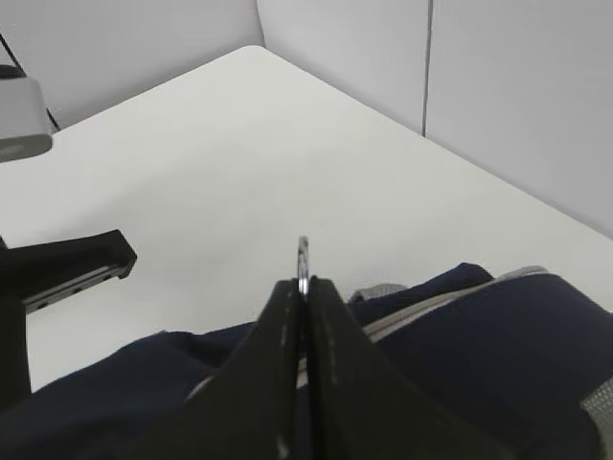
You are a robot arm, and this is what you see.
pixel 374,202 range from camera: 54 centimetres
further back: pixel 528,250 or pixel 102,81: pixel 102,81
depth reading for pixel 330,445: 6 centimetres
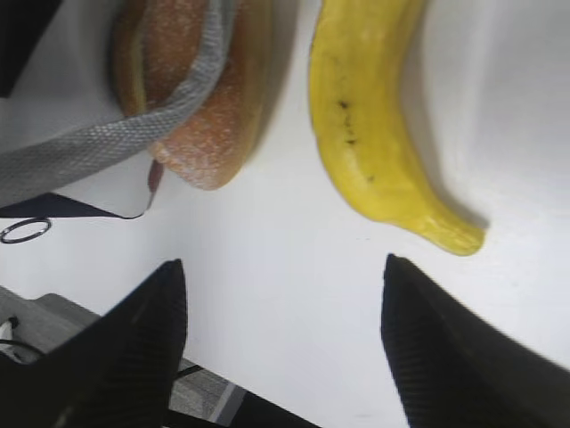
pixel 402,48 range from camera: 16 centimetres
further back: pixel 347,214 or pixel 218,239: pixel 218,239
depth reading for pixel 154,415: 10 centimetres
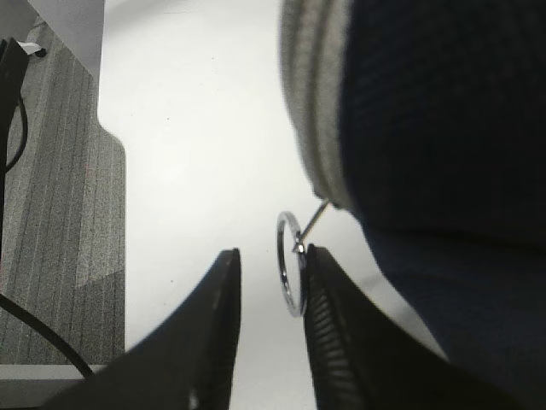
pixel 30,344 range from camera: 110 centimetres
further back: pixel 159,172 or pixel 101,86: pixel 101,86
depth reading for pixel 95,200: 138 centimetres
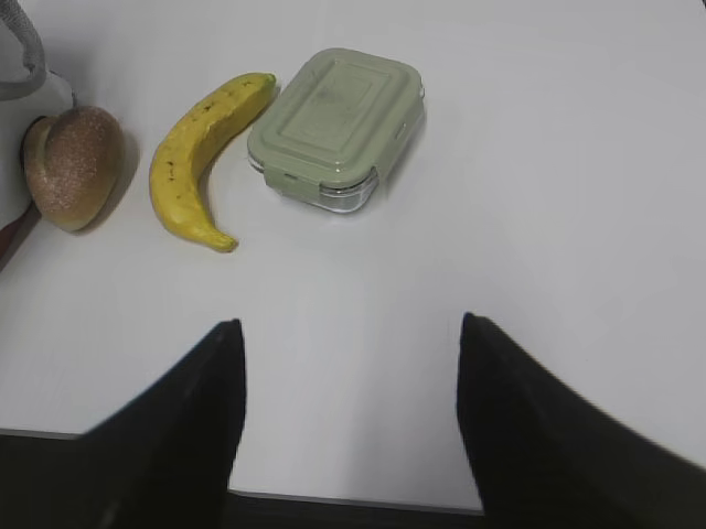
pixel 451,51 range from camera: 54 centimetres
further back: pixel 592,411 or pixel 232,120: pixel 232,120
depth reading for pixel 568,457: 7 centimetres
